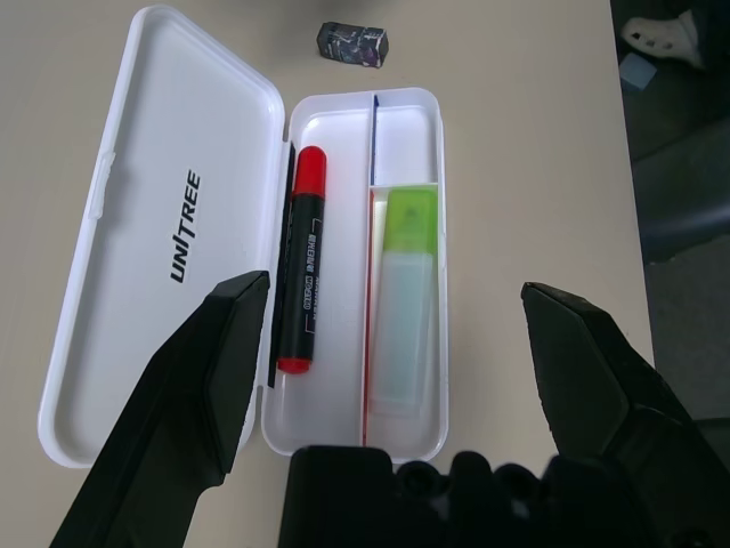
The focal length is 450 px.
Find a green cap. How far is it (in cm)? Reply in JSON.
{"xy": [412, 217], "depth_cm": 23.1}
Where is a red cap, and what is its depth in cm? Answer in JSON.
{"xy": [313, 159], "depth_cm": 25.2}
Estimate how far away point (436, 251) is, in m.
0.229
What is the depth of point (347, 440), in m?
0.209
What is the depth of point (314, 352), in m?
0.225
